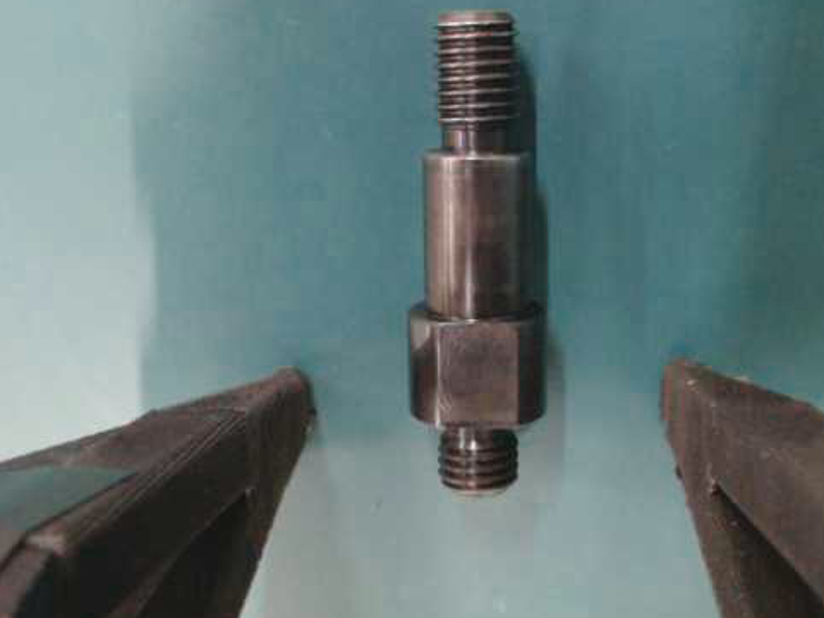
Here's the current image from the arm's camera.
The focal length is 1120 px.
Prompt: how long is the shaft actually, not in the image
A) 3.7 centimeters B) 6.6 centimeters
Response: B

Prompt: Camera-to-shaft range?
A) 53.1 centimeters B) 8.0 centimeters C) 28.3 centimeters D) 15.0 centimeters
Response: D

